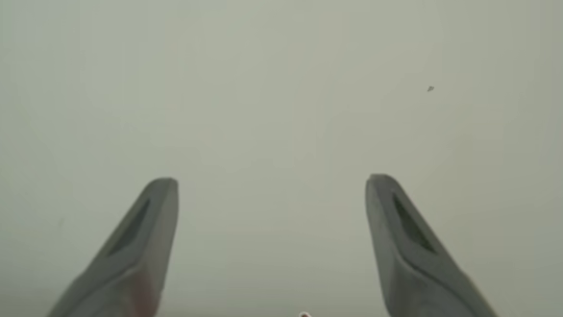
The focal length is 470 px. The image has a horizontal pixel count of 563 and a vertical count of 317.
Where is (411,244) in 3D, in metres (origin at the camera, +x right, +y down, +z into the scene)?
(0.025, 0.017, 0.090)

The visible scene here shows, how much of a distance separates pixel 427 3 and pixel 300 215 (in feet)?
0.856

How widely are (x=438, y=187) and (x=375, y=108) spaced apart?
4.71 inches

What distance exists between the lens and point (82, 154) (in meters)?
0.513

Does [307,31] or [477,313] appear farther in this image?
[307,31]

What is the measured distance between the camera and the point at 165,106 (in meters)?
0.502

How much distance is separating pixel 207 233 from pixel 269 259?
79 millimetres

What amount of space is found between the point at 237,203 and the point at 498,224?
0.304 meters

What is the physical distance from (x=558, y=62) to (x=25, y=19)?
55.0cm

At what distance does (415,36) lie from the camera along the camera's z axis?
0.490 metres

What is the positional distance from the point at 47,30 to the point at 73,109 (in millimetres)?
82

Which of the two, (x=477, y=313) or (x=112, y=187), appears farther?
(x=112, y=187)

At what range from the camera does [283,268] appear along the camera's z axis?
1.816 feet

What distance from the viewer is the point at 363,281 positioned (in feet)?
1.837

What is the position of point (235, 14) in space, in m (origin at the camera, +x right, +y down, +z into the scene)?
(-0.045, -0.143, 0.480)

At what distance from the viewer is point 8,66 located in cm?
48.7

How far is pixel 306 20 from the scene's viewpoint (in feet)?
1.583

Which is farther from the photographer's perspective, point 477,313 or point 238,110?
point 238,110

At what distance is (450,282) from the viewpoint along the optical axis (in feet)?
0.262

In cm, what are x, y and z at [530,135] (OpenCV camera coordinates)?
(27.7, -2.5, 52.0)

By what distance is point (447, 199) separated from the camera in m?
0.536
